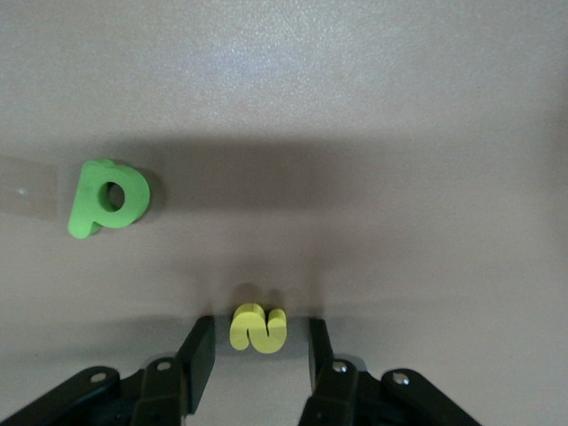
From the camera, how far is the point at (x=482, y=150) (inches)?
5.3 inches
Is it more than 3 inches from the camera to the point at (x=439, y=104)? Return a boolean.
true
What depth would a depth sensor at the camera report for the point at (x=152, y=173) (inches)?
5.3 inches
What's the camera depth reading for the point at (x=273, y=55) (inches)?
4.9 inches
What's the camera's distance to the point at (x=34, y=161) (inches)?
5.2 inches
